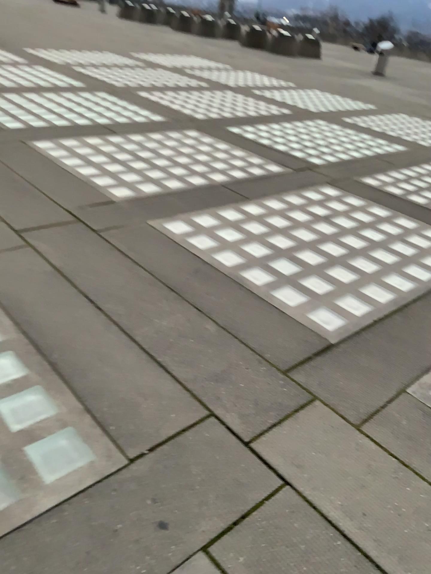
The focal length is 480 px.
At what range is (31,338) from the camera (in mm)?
2215

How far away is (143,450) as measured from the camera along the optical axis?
1755mm

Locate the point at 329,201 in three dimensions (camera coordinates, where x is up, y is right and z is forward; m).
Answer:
(0.74, 1.08, 4.47)

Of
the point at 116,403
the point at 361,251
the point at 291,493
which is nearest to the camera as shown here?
the point at 291,493

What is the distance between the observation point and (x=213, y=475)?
1704 mm

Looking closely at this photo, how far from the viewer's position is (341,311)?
2.78 meters

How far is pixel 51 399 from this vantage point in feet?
6.31

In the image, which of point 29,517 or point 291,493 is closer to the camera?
point 29,517

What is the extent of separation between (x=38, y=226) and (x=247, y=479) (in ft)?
7.56

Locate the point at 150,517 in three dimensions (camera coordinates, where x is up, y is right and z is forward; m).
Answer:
(-0.76, -0.21, 1.54)

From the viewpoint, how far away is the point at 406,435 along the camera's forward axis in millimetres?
1987

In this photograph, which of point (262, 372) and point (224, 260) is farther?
point (224, 260)

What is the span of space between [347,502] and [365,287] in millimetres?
1679

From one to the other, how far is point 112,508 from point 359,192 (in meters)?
4.08

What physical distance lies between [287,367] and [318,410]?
0.29 meters

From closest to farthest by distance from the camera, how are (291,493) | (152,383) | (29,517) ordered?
(29,517)
(291,493)
(152,383)

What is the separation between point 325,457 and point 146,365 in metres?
0.86

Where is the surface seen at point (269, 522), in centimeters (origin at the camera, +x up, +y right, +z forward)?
(-79, 18, 157)

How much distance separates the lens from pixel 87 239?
318cm

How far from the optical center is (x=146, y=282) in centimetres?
281

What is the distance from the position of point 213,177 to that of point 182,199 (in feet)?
2.40

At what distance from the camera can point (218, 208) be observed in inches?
155
